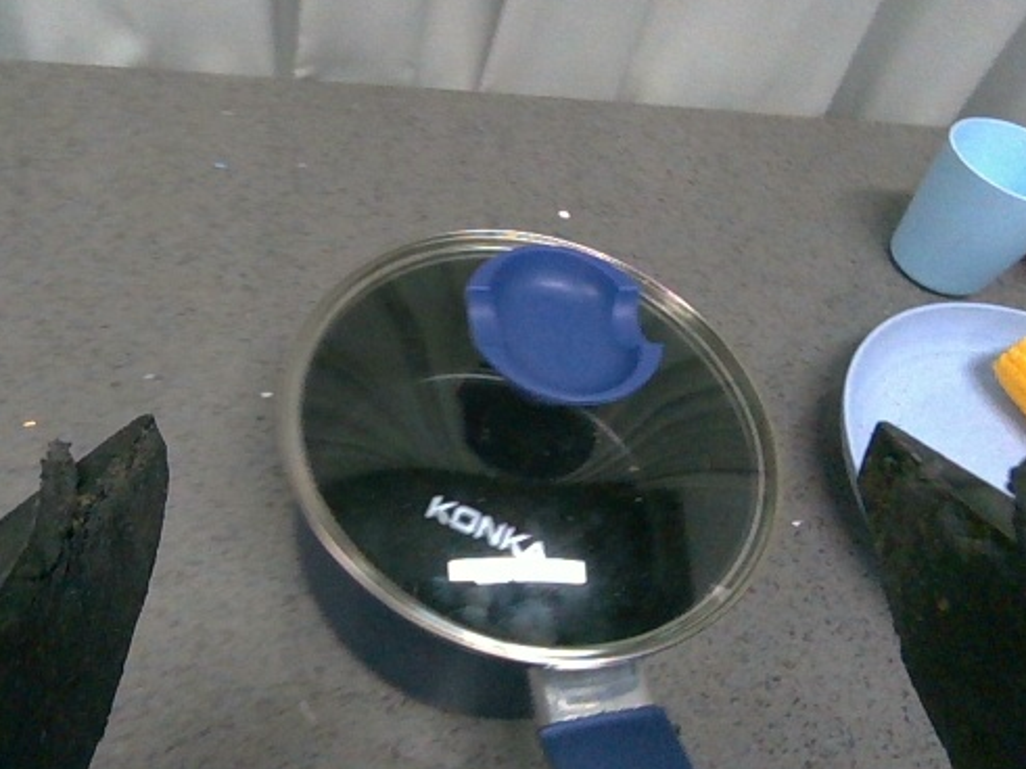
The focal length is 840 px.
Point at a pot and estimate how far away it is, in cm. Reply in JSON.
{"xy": [508, 546], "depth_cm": 24.2}
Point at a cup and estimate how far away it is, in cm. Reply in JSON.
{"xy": [972, 228], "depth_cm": 45.3}
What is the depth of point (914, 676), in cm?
9.0
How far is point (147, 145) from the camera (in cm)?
48.4
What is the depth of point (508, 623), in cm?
22.9
